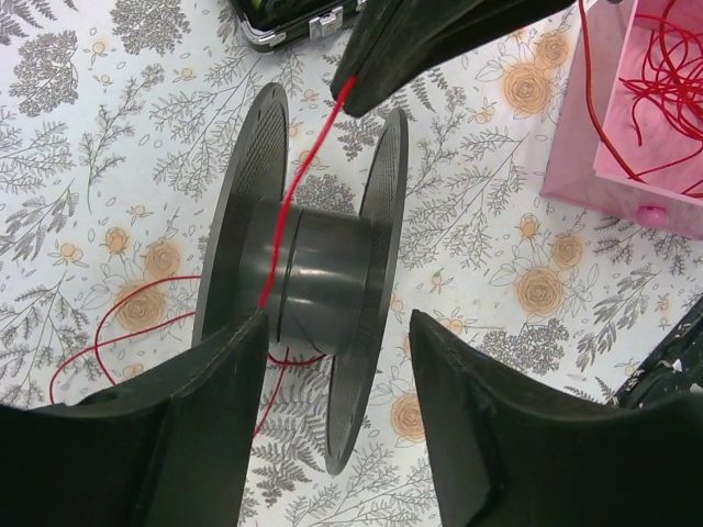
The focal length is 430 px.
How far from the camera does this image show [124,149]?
1.120 ft

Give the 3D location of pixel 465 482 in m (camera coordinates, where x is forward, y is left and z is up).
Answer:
(0.084, -0.024, -0.042)

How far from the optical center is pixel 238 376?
0.364 feet

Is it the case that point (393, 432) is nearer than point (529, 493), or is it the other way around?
point (529, 493)

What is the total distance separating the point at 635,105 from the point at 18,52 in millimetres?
495

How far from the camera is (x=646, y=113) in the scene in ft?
1.189

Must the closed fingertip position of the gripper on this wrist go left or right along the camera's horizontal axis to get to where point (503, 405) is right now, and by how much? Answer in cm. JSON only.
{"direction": "right", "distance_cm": 2.7}

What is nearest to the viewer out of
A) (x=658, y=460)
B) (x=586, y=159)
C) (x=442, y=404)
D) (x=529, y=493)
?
(x=658, y=460)

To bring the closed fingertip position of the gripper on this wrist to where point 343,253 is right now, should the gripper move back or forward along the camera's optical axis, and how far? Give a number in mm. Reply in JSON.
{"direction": "forward", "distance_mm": 66}

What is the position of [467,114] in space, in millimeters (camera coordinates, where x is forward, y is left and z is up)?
(359, -104, 128)

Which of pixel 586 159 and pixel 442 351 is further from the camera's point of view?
pixel 586 159

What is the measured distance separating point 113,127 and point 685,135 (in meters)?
0.477

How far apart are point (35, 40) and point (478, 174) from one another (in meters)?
0.373

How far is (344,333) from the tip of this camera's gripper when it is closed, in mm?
74

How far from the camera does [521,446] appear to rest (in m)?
0.058

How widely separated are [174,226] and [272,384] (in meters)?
0.149

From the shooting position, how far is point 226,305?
0.192m

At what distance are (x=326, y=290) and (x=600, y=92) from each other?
252mm

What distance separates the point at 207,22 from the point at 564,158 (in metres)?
0.306

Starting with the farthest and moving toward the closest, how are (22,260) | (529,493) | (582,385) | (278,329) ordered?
(582,385)
(22,260)
(278,329)
(529,493)

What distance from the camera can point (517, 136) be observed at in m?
0.361

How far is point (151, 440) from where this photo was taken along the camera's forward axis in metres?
0.062

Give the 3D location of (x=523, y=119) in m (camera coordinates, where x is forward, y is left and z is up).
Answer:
(0.362, -0.153, 0.126)

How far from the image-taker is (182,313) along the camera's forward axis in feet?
1.120

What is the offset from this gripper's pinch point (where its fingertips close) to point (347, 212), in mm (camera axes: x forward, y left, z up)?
(202, -5, 63)

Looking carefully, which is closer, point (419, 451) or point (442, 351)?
point (442, 351)

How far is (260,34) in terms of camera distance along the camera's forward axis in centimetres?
31.5
